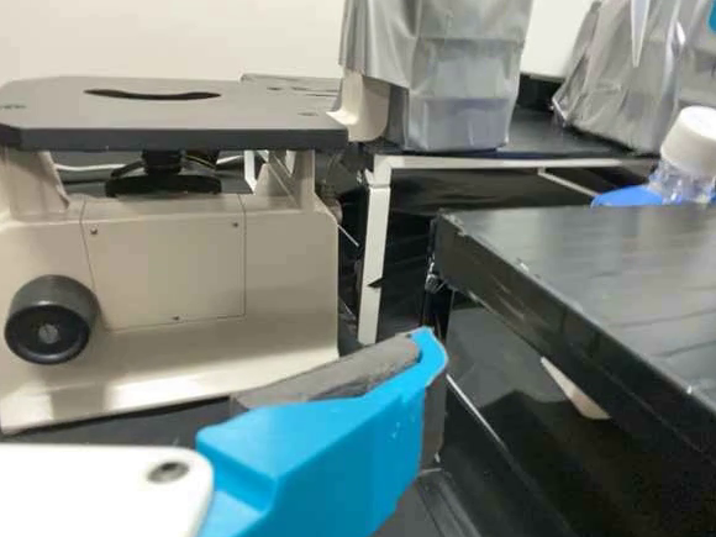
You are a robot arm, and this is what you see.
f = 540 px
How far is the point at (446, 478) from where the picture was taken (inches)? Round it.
13
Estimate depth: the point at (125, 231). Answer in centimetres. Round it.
32
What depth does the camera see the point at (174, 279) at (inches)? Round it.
13
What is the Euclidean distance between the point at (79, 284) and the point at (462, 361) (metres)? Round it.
0.27
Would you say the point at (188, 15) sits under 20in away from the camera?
Nope.
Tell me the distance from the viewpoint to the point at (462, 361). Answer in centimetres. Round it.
42
